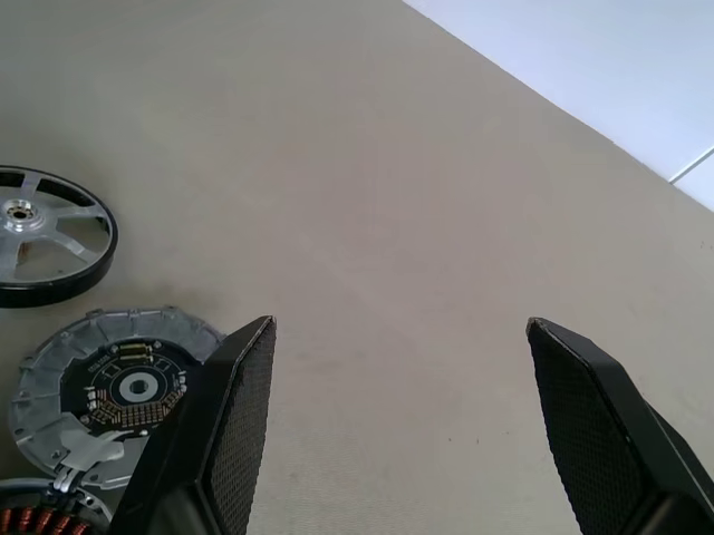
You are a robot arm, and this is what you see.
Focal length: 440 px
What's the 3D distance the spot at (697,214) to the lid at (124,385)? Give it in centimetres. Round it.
61 cm.
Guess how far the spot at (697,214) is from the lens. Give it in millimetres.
515 mm.
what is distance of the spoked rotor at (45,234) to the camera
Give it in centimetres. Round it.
20 cm.
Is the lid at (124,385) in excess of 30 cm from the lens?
No.
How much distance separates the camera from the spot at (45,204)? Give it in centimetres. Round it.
21 cm.
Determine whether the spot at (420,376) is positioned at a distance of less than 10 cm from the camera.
No.
